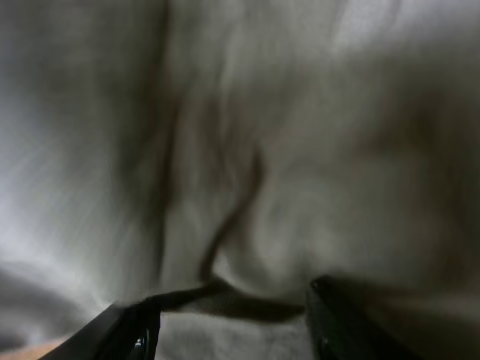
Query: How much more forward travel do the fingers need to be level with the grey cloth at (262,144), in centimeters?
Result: Roughly 2 cm
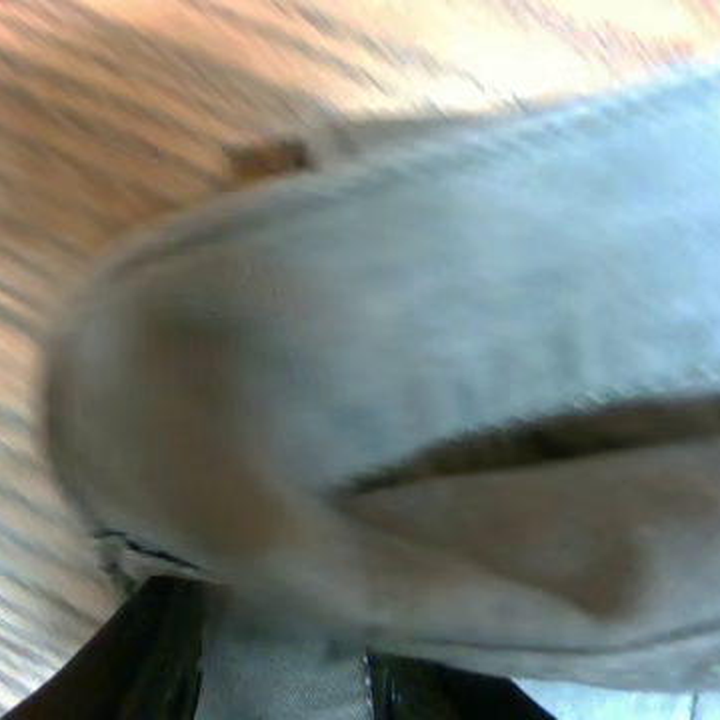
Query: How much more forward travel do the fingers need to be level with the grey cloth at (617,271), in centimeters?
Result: Roughly 2 cm
